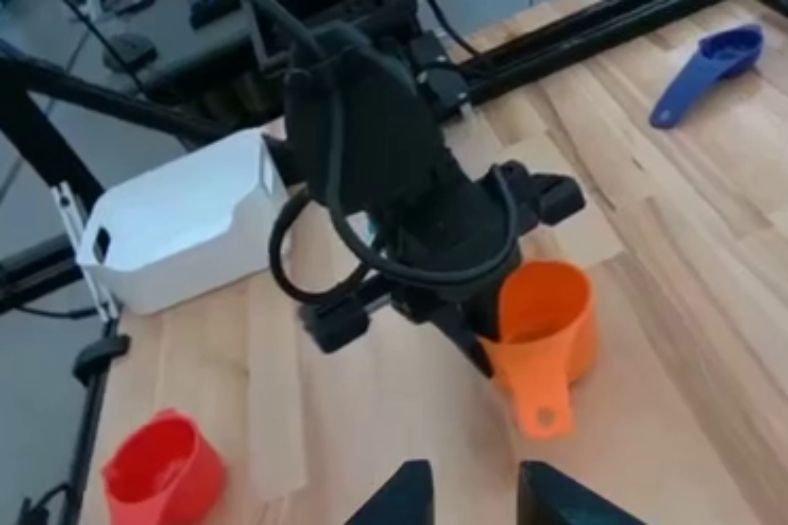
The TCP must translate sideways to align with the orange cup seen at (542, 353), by 0.065 m to the right.
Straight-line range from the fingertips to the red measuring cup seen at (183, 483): 0.403 m.
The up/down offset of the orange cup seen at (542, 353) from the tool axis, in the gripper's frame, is 0.081 m down.
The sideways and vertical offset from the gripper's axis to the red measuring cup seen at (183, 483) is 0.169 m to the left and 0.183 m down.
